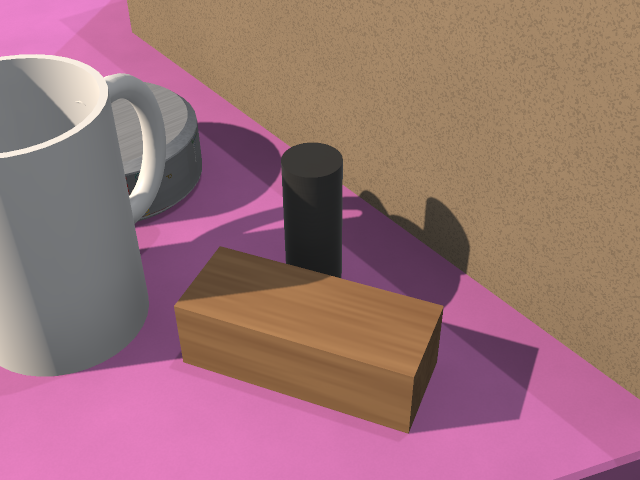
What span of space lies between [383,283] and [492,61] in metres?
0.11

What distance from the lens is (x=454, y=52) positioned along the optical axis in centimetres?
32.0

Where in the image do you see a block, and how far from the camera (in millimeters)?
(311,336), 301 millimeters

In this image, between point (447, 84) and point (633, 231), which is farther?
point (447, 84)

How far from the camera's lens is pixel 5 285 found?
0.30 metres

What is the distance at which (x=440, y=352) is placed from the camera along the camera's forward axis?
33.6cm

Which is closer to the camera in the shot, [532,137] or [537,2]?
[537,2]

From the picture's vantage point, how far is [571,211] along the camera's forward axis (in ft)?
1.00

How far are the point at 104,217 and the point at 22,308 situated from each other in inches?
1.77

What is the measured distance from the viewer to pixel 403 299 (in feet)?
1.03

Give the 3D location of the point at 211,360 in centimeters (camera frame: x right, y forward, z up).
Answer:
(-4.2, 32.5, -4.7)

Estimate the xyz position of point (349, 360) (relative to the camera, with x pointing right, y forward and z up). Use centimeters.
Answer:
(1.0, 29.4, -4.2)

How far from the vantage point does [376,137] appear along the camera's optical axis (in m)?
0.38

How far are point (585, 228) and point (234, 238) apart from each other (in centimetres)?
16.2

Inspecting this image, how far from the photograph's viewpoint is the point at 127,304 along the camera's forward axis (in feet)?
1.09

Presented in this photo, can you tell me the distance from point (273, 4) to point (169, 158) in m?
0.09

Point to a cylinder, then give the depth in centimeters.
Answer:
[313,207], 33.1 centimeters

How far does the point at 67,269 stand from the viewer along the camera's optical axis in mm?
299

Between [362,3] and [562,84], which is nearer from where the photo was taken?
[562,84]
